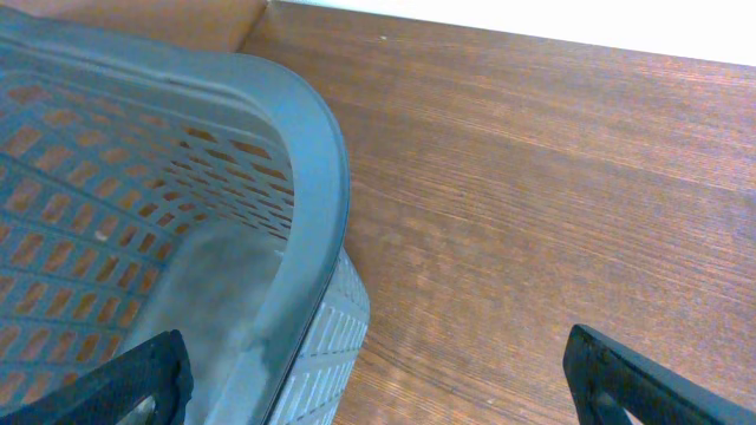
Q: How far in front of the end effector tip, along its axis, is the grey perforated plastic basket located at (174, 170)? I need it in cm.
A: 21.8
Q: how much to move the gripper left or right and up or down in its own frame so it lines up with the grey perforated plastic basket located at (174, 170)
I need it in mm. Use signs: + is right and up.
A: (-165, -31)
